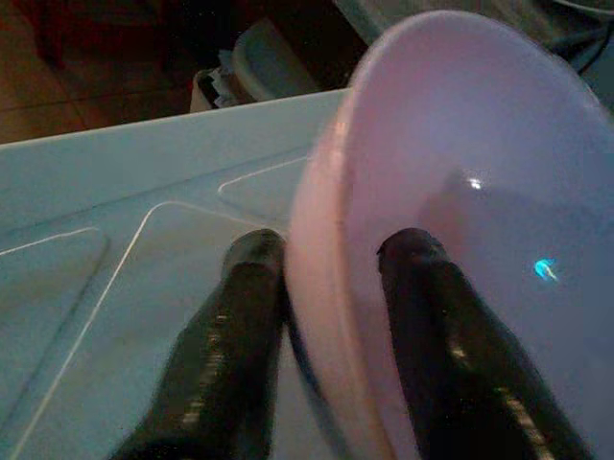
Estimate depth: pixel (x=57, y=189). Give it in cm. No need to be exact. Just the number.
11

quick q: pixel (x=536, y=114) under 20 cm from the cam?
yes

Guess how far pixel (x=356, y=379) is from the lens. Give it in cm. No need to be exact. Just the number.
6

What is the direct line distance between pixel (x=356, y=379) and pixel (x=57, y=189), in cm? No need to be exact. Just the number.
10

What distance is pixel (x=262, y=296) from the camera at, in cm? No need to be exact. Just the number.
7

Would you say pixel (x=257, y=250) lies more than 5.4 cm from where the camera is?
yes

